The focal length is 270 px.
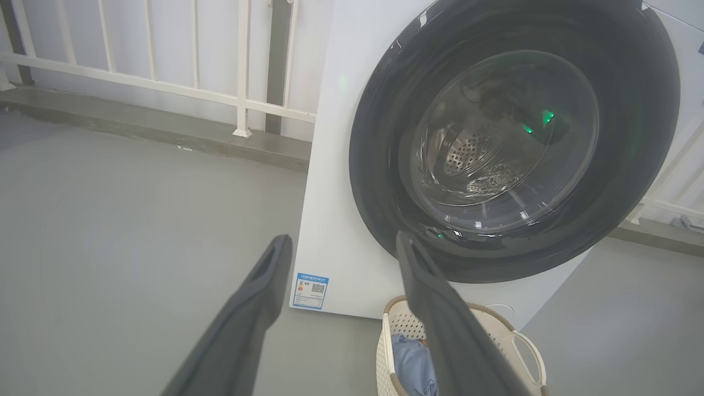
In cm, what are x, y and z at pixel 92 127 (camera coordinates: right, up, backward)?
(-117.0, 38.2, -116.2)

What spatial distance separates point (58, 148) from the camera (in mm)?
995

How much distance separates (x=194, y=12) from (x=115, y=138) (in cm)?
64.3

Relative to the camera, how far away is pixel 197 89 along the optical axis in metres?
1.202

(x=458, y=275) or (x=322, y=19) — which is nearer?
(x=458, y=275)

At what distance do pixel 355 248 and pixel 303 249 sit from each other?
0.334 feet

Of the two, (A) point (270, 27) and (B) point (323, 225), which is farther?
(A) point (270, 27)

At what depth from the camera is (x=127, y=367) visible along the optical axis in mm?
468

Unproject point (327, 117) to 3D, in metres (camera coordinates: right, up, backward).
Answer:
(-0.037, 0.143, -0.405)

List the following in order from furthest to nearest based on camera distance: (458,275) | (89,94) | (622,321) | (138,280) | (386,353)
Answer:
(89,94), (622,321), (138,280), (458,275), (386,353)

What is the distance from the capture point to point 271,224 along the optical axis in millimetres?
910

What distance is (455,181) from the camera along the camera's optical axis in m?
0.511

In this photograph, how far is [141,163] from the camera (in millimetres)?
1040

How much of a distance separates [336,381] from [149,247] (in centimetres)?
59.1

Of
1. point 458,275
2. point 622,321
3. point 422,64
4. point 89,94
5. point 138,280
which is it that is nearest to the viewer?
point 422,64

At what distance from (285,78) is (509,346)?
1239mm

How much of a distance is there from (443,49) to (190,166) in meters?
1.104

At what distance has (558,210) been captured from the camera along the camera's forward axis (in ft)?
1.567

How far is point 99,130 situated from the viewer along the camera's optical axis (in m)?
1.173

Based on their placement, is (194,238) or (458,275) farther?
(194,238)

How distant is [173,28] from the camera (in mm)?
1071

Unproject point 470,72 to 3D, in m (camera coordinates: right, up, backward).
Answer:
(0.169, 0.200, -0.380)

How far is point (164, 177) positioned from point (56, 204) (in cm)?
31.4
